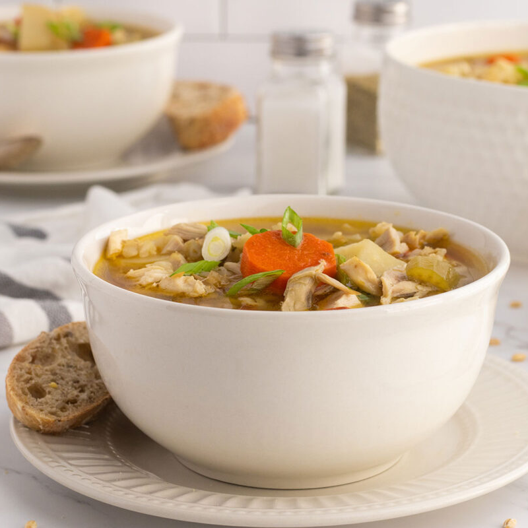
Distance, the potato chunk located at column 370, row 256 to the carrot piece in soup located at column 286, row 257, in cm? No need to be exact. roughly 3 centimetres
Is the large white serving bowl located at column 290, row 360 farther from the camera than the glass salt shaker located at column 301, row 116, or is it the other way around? It would be the glass salt shaker.
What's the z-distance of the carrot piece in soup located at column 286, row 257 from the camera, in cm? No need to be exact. 51 centimetres.
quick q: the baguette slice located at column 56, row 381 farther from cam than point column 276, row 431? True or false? True.
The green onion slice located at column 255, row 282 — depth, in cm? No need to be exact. It's roughly 50 centimetres from the lens.
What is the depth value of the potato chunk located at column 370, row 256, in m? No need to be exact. Approximately 0.52 metres.
